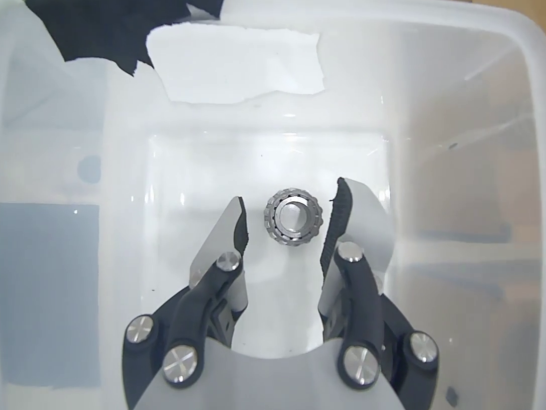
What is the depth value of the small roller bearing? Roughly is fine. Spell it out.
six inches
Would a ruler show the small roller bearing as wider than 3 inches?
no
